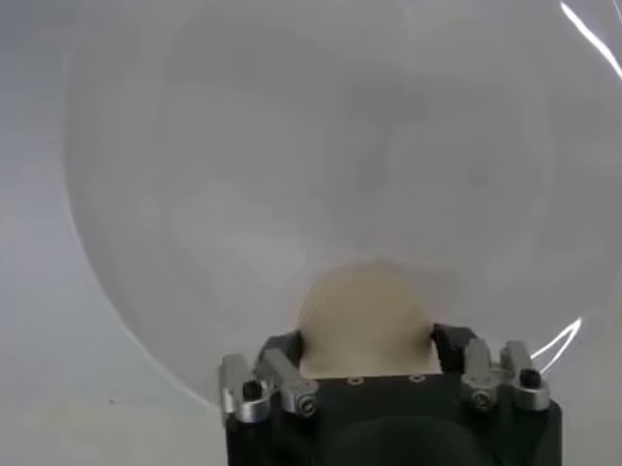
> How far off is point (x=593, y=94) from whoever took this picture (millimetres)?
237 millimetres.
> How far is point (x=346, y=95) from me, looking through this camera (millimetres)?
233 millimetres.
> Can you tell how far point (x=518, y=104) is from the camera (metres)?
0.237 metres.
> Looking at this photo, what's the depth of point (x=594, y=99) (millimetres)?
237 millimetres.
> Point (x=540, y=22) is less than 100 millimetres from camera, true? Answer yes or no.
No.
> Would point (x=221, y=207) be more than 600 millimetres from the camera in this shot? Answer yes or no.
No.
